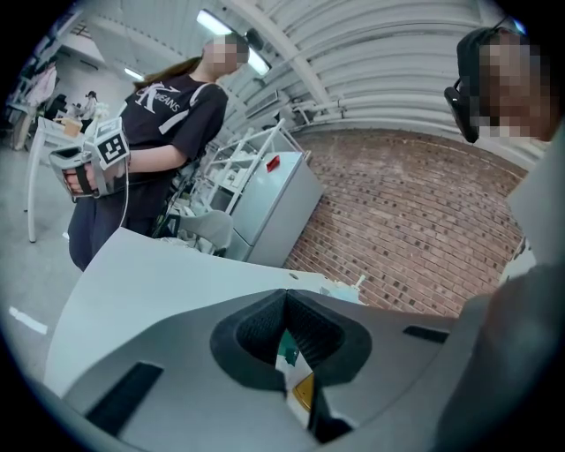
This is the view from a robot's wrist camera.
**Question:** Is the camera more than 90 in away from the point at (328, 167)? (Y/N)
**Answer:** N

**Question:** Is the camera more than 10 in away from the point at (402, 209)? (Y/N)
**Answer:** Y

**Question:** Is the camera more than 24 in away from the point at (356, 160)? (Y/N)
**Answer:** Y

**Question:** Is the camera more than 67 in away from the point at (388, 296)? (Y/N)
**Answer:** N

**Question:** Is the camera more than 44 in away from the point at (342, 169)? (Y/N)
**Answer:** Y

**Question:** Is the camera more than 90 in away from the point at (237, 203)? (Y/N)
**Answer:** N

